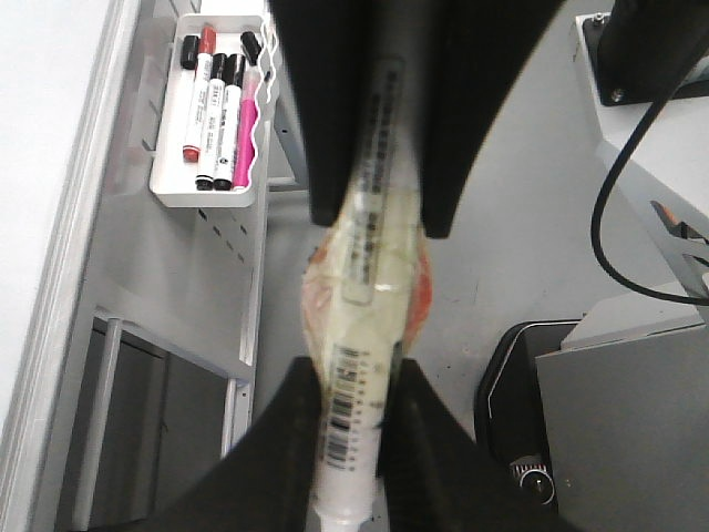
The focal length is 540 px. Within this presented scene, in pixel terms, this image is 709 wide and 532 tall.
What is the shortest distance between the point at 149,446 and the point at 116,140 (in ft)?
2.778

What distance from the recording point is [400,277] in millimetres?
94

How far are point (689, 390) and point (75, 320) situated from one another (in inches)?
20.81

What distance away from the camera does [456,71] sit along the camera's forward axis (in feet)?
0.273

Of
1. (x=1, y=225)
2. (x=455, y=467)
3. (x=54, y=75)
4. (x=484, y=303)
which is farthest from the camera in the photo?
(x=484, y=303)

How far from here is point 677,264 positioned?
47.5cm

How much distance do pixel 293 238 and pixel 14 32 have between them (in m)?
0.932

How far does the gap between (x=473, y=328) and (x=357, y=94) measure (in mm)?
1053

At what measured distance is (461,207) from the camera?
1.210 m

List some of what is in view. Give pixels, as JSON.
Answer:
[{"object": "black cable", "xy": [597, 227]}]

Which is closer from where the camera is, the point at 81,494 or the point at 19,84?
the point at 19,84

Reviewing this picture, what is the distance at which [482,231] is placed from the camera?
3.886ft

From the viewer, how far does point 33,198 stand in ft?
0.915

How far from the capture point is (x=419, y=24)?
0.085 meters

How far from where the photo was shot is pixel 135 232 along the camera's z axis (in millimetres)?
419

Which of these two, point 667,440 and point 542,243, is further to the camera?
point 542,243

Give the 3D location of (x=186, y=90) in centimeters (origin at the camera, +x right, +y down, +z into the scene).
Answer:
(-15.7, -14.3, 51.2)

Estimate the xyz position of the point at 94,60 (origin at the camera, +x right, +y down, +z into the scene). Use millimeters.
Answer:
(-154, -109, 327)
